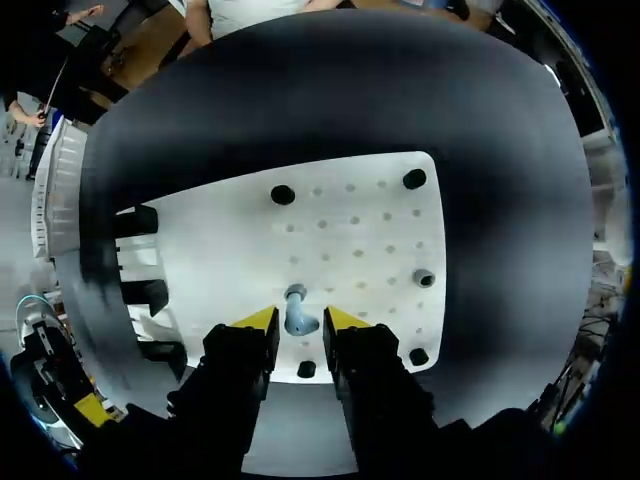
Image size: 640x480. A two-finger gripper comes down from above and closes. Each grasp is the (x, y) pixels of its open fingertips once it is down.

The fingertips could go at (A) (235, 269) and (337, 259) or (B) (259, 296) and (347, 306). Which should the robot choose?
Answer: B

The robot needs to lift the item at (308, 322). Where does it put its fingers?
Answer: [[285, 321], [319, 281]]

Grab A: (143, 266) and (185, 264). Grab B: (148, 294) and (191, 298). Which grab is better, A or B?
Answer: B

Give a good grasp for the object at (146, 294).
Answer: [[155, 266], [176, 320]]

